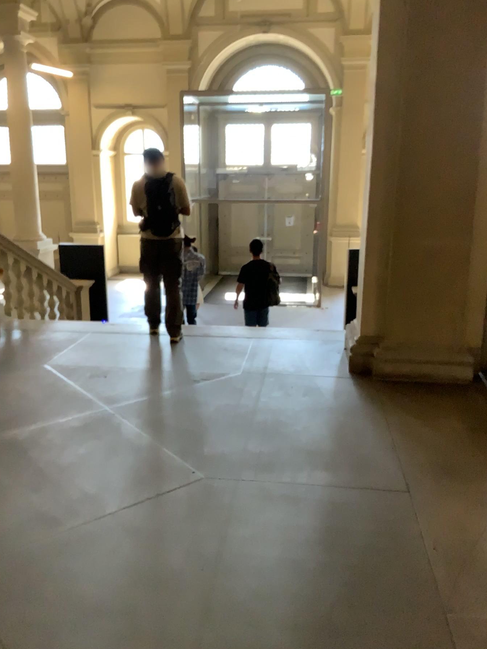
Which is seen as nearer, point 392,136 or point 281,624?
point 281,624

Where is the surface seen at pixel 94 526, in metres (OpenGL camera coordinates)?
(-0.66, -0.89, -2.58)

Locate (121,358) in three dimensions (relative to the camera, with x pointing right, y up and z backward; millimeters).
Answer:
(-1032, -290, -4903)

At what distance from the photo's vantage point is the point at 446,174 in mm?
4117

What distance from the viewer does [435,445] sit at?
3361mm

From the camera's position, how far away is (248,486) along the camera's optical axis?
2.94m

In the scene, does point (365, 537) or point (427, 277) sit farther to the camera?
point (427, 277)

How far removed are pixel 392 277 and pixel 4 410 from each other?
2.91 meters

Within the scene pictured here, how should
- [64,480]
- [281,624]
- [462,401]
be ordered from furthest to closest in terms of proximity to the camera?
[462,401] > [64,480] > [281,624]

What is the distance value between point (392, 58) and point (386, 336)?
203cm

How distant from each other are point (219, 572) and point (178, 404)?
68.8 inches

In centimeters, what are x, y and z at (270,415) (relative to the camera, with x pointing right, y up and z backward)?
(17, -59, -378)

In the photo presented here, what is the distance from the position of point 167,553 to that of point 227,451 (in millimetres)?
953

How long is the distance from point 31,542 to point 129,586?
523mm

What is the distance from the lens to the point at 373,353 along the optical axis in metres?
4.53

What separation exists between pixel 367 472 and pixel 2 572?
178cm

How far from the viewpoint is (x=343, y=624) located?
6.69ft

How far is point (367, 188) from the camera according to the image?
14.3ft

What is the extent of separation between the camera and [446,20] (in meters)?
3.90

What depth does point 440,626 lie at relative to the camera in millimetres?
2032

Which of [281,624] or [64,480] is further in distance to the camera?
[64,480]

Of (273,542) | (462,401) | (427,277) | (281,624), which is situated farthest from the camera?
(427,277)

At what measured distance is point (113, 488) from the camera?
289 cm
